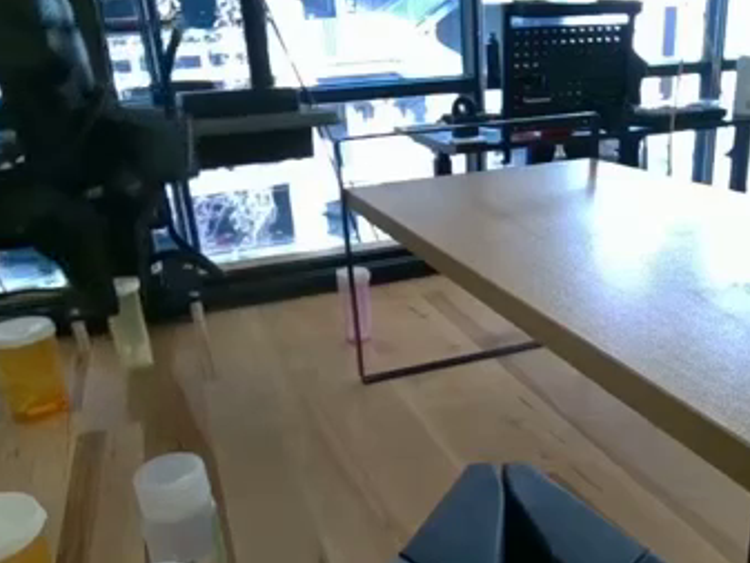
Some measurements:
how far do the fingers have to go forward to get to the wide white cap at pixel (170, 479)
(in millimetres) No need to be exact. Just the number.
190

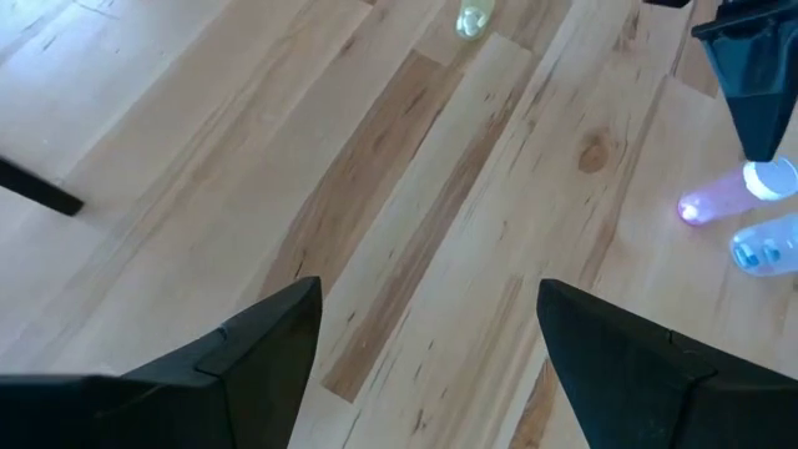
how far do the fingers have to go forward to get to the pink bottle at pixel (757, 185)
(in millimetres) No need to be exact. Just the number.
121

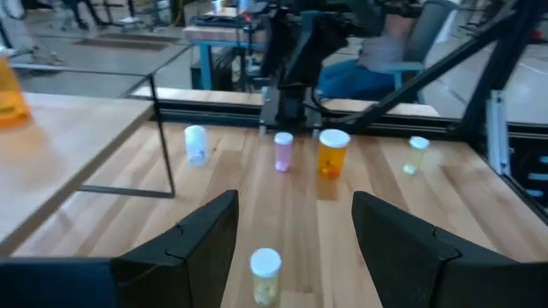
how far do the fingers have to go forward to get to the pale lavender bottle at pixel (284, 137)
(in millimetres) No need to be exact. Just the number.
323

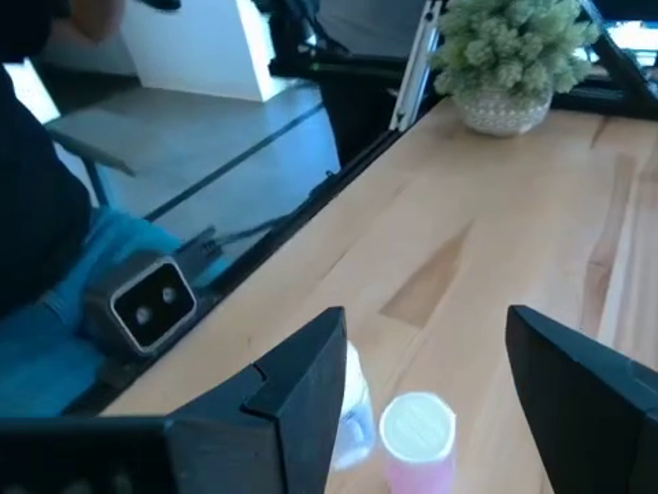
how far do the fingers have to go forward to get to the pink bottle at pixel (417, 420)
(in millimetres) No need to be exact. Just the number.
29

